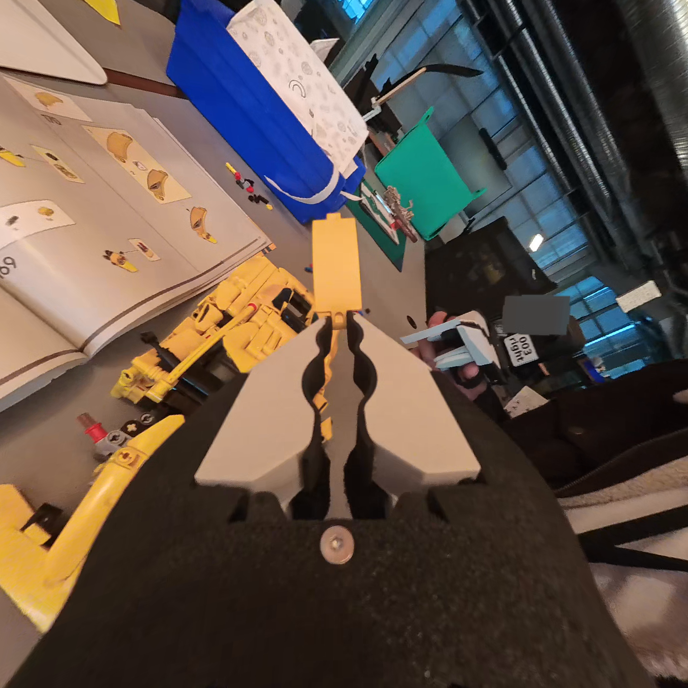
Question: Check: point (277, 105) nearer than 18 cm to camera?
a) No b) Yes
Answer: a)

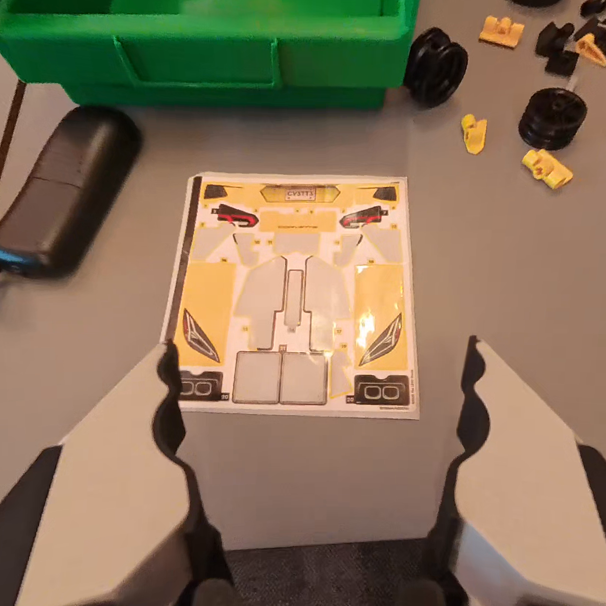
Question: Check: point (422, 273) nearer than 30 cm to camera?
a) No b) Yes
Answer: b)

